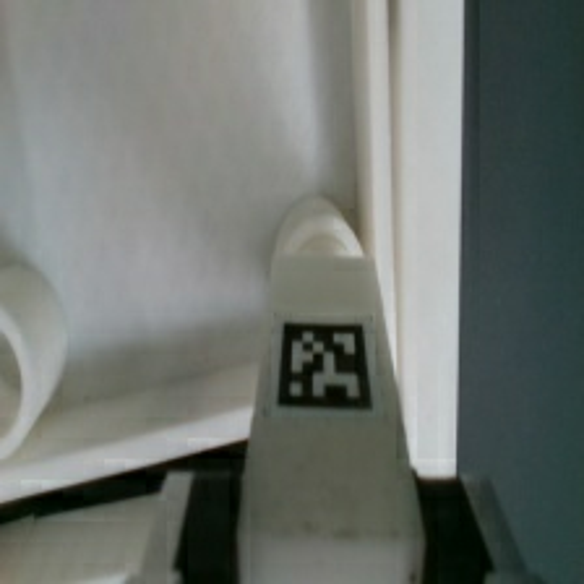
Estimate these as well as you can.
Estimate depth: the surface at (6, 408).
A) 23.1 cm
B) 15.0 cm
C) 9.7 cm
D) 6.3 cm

B

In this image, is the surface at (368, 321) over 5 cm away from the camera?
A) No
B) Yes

B

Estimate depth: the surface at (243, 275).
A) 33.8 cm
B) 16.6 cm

B

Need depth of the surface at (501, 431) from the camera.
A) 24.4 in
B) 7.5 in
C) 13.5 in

B

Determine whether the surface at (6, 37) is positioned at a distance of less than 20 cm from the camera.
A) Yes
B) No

A

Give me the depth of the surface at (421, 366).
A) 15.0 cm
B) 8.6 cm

A

